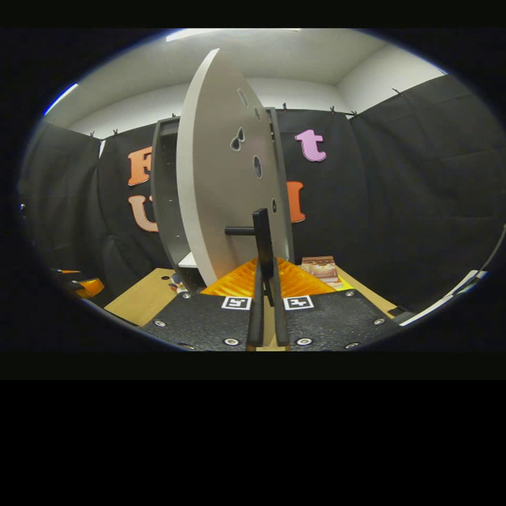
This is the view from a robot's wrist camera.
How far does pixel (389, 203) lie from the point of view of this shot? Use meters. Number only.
0.785
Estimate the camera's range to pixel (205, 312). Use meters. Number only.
0.053
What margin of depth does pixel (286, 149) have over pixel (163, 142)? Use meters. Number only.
0.493
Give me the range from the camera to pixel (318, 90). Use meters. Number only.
1.366
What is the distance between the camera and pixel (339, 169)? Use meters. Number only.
0.971
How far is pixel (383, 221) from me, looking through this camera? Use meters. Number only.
0.827
